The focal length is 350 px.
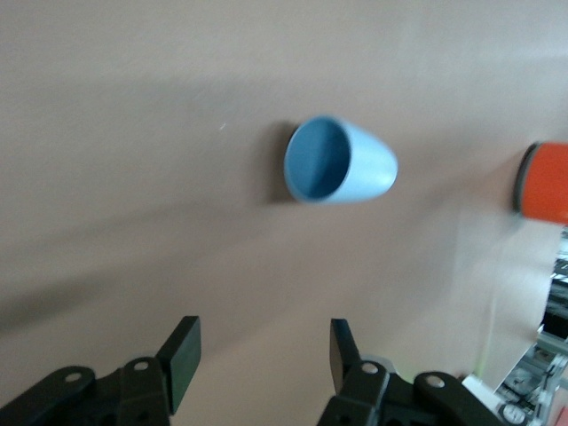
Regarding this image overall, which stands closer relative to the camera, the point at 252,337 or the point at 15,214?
the point at 15,214

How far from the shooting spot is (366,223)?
0.421 meters

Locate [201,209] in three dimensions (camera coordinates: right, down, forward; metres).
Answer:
(-0.070, -0.006, 0.280)

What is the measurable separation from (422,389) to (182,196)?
21.6 centimetres

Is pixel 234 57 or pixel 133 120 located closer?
pixel 133 120

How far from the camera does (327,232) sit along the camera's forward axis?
1.249 ft

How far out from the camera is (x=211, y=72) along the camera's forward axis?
0.854 ft

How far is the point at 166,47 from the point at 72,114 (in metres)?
0.078

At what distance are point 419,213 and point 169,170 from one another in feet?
1.212

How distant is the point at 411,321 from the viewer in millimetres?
560

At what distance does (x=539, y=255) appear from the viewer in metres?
0.986

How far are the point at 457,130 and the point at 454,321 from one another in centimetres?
39.0

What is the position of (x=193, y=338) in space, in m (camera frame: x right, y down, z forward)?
(-0.040, 0.052, 0.146)

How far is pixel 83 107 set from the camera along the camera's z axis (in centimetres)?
21.4

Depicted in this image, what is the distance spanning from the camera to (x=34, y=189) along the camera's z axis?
207 millimetres

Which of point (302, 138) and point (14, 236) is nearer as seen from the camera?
point (14, 236)

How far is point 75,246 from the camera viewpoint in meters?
0.228

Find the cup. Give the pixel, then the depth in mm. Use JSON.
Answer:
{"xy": [342, 161], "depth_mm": 311}
